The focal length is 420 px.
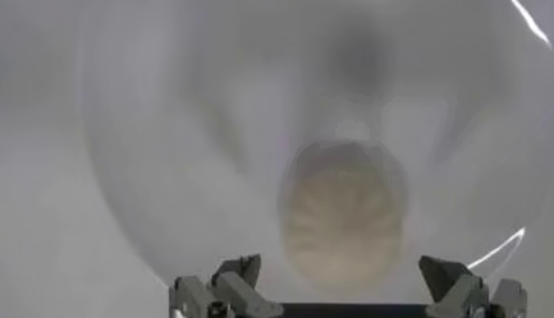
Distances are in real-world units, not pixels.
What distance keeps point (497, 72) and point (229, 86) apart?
187 millimetres

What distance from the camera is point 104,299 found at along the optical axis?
292mm

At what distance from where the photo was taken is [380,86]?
0.28m

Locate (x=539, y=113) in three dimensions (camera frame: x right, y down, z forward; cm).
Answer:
(19.0, -3.4, 28.4)

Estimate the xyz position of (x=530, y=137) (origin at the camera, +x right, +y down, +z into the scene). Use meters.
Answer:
(0.185, -0.016, 0.288)

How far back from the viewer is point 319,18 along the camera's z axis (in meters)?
0.27

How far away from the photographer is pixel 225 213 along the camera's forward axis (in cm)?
28.9

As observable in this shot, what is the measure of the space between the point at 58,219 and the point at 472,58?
0.980 feet

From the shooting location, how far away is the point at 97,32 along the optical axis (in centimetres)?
25.3

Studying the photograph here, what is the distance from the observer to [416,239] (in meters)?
0.30

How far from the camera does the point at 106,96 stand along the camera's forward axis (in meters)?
0.26

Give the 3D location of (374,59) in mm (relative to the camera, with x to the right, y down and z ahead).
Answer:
(66, -68, 280)

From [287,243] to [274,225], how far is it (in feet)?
0.05

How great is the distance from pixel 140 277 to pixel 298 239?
110mm

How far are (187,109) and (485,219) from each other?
22.7cm

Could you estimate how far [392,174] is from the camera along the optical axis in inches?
11.45

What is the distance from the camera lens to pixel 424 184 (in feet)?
0.96

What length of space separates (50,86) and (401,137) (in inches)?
9.00
